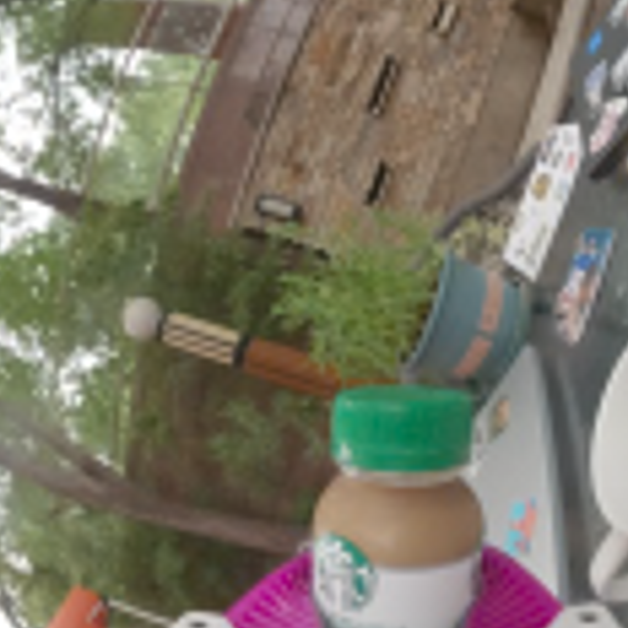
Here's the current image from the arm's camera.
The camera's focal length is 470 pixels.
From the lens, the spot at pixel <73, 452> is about 3.0 m away.
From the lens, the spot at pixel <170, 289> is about 2.9 m away.
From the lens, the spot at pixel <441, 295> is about 0.5 m away.
